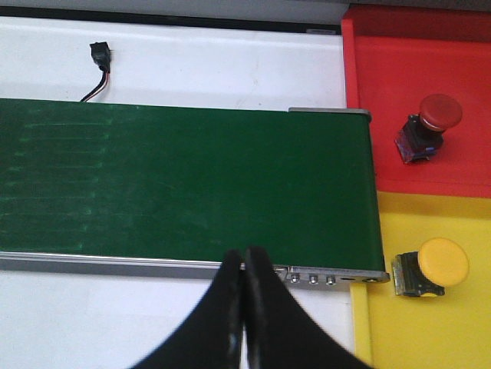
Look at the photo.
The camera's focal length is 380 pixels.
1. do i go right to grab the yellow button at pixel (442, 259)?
yes
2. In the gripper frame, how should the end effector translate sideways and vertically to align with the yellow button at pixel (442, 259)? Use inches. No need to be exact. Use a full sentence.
The alignment correction needed for the yellow button at pixel (442, 259) in the tool frame is 6 inches to the right and 4 inches down.
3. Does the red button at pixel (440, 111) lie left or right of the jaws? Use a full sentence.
Measured against the claw, the red button at pixel (440, 111) lies right.
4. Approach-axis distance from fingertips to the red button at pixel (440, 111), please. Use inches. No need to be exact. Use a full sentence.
Projected onto the approach axis, the distance from the fingertips to the red button at pixel (440, 111) comes to 10 inches.
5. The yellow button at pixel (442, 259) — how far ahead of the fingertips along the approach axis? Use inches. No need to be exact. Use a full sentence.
In the pointing direction, the distance still to close between the jaws and the yellow button at pixel (442, 259) is 6 inches.
